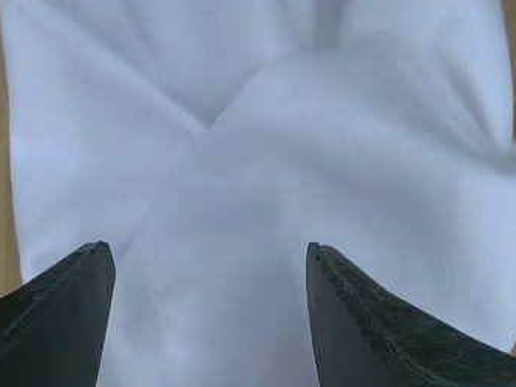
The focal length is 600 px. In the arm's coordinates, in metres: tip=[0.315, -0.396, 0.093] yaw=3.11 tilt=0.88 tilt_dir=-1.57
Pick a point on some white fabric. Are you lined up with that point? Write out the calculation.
White fabric: pixel (248, 78)
Where the gripper would land if it went straight down: (216, 242)
Offset right in the picture: about 0.009 m
Offset up in the picture: about 0.049 m
Picture right, in the arm's axes = (cos(yaw), sin(yaw)) = (cos(3.11), sin(3.11)) = (-1.000, 0.032)
Picture up, in the arm's axes = (-sin(yaw), cos(yaw)) = (-0.032, -1.000)
Move = offset right * picture right + offset up * picture up = 0.009 * (-1.000, 0.032) + 0.049 * (-0.032, -1.000) = (-0.011, -0.049) m
Target = tip + move = (0.315, -0.396) + (-0.011, -0.049) = (0.304, -0.445) m
Distance to move = sqrt((-0.011)^2 + (-0.049)^2) = 0.050 m
Lined up (within 0.02 m)? 0.050 >= 0.02, so no
